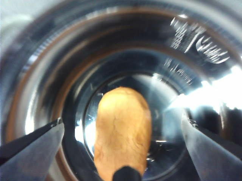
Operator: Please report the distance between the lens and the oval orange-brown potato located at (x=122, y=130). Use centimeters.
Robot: 11.5
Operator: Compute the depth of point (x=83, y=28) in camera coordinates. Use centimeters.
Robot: 15.0
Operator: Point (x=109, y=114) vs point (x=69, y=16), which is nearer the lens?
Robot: point (x=109, y=114)
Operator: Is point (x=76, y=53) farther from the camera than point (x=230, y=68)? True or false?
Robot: True.
